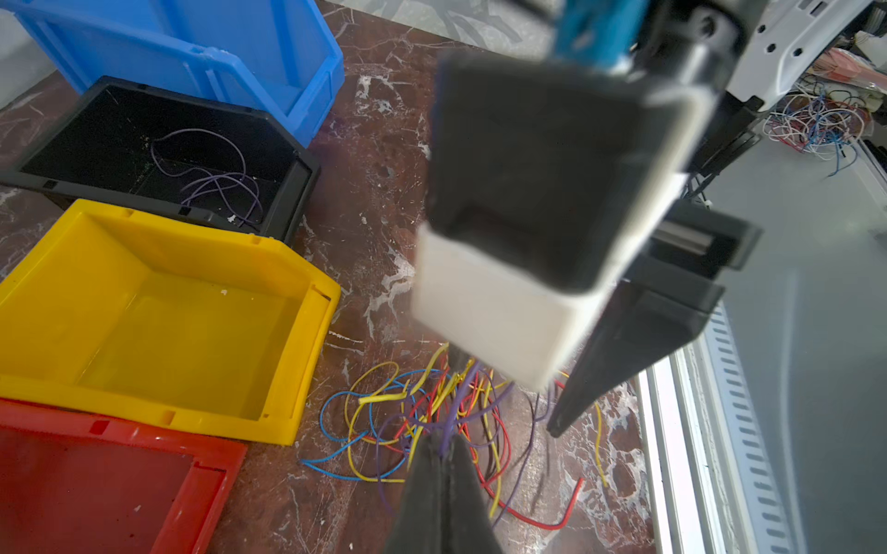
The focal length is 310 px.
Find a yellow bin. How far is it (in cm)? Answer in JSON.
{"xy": [164, 322], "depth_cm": 26.2}
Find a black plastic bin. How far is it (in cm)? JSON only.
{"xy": [90, 160], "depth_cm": 26.4}
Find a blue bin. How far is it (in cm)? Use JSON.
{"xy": [257, 54], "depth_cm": 39.8}
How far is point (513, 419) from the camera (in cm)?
27.8
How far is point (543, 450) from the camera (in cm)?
27.1
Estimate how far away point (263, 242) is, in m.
0.228
